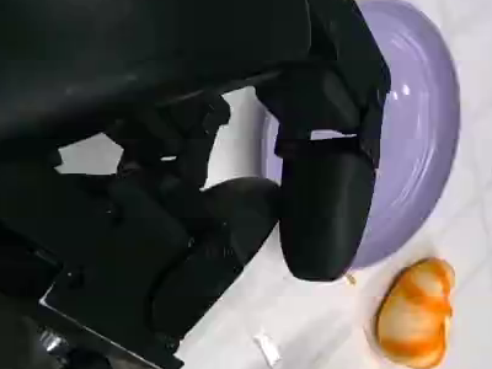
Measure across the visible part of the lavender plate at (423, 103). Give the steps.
True size ≈ 18.7 cm
Opposite edges: (405, 242), (410, 5)
Size in the image = √((410 − 405)² + (242 − 5)²) = 237 px
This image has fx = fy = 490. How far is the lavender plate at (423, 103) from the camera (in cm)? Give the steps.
Distance = focal length × true size / size in the image = 490 × 18.7 / 237 = 38.7 cm
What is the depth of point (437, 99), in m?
0.408
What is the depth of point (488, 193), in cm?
51.9
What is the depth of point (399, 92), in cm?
38.7
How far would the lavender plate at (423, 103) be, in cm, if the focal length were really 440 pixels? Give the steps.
Distance = focal length × true size / size in the image = 440 × 18.7 / 237 = 34.7 cm
